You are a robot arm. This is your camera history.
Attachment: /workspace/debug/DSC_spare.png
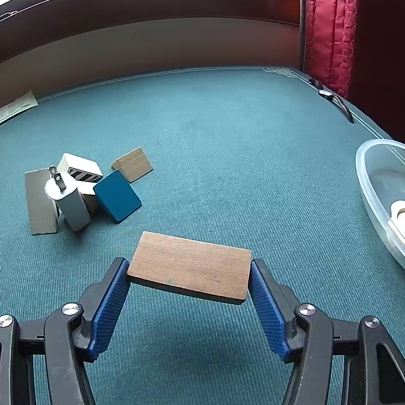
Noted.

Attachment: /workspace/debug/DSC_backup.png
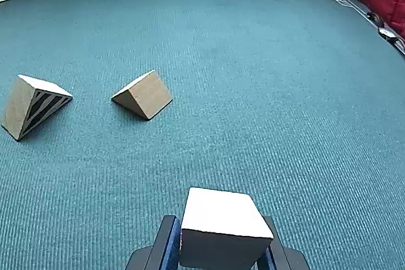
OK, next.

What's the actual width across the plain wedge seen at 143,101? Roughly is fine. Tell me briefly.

I'd say 3 cm.

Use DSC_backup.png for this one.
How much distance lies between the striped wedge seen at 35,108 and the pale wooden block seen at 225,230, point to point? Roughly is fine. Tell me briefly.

Just about 17 cm.

